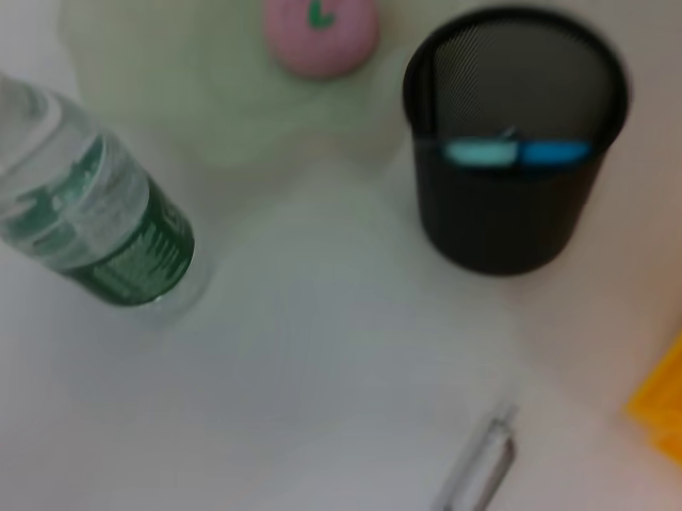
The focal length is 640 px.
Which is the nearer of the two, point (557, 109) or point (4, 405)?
point (557, 109)

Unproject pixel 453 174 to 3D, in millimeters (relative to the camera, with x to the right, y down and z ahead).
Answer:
(39, -31, 238)

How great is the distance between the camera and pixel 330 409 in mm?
303

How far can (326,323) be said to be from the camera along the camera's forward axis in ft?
1.050

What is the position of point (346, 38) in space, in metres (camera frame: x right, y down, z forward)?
(-0.001, -0.116, 0.345)

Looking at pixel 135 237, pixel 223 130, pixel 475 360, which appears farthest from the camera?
pixel 223 130

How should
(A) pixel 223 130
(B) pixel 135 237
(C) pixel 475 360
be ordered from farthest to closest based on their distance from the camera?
(A) pixel 223 130 → (C) pixel 475 360 → (B) pixel 135 237

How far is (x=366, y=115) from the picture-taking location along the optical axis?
36.5 centimetres

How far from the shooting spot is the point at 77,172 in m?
0.235

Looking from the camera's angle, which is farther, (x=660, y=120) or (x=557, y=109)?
(x=660, y=120)

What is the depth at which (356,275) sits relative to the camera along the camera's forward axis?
0.328m

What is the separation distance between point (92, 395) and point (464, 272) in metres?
0.195

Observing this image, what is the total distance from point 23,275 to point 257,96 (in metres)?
0.163

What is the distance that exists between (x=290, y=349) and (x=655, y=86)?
0.237 metres

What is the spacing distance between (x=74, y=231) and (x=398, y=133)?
18.2 cm

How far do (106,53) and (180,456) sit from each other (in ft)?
0.838

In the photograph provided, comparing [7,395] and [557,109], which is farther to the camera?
[7,395]

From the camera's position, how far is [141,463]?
307 millimetres

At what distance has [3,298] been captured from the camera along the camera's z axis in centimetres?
35.3

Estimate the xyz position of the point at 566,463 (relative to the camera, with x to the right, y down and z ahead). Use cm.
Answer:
(9.3, 8.9, 27.9)

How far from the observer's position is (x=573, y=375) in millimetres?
293

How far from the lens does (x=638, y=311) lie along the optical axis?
0.984 ft

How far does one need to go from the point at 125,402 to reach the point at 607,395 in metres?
0.227
